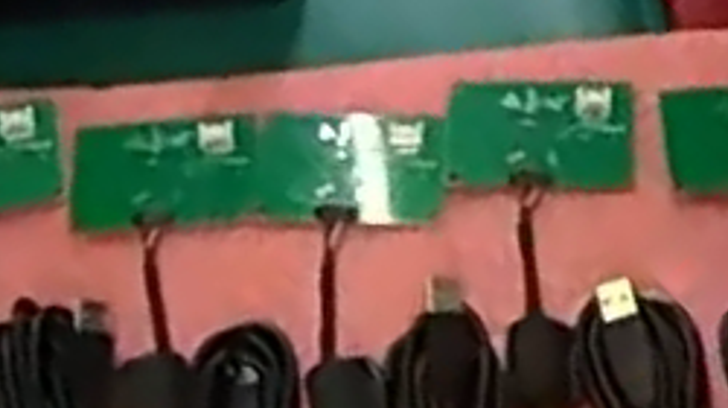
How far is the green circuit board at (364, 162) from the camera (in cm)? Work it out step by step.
Edge pixels: (256, 168), (446, 168)
True size ≈ 7.0 cm
Apparent size = 446 − 256 = 190 px
Focal length ≈ 1650 px
Depth = focal length × true size / apparent size = 1650 × 7.0 / 190 = 60.8 cm
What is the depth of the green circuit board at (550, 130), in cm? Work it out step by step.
Edge pixels: (445, 134), (634, 134)
True size ≈ 7.0 cm
Apparent size = 634 − 445 = 189 px
Depth = focal length × true size / apparent size = 1650 × 7.0 / 189 = 61.1 cm
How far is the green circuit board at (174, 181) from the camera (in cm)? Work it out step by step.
Edge pixels: (71, 181), (255, 166)
True size ≈ 7.0 cm
Apparent size = √((255 − 71)² + (181 − 166)²) = 185 px
Depth = focal length × true size / apparent size = 1650 × 7.0 / 185 = 62.4 cm
